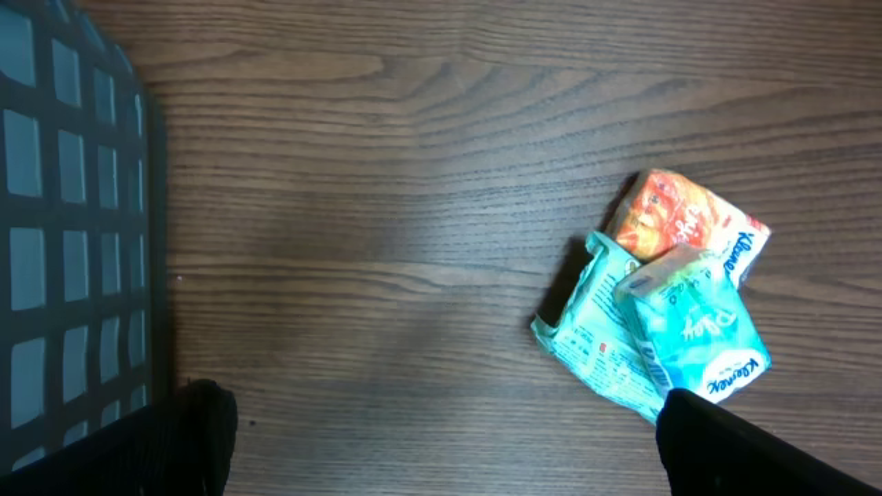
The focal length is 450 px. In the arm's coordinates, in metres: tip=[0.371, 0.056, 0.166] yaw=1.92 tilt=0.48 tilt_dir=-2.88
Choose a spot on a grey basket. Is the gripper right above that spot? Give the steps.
Grey basket: pixel (80, 159)
Where the gripper would land: (427, 311)
Error right in the picture ≈ -0.133 m
Error up in the picture ≈ 0.068 m
Picture right, in the arm's axes = (cos(yaw), sin(yaw)) = (cos(1.92), sin(1.92)) = (-0.342, 0.940)
Picture up, in the arm's axes = (-sin(yaw), cos(yaw)) = (-0.940, -0.342)
Move = error right × picture right + error up × picture up = -0.133 × (-0.342, 0.940) + 0.068 × (-0.940, -0.342) = (-0.018, -0.148) m
New position = tip + move = (0.371, 0.056) + (-0.018, -0.148) = (0.353, -0.092) m
Length of the move = √((-0.018)² + (-0.148)²) = 0.149 m
Lined up (within 0.02 m)? 0.149 ≥ 0.02, so no
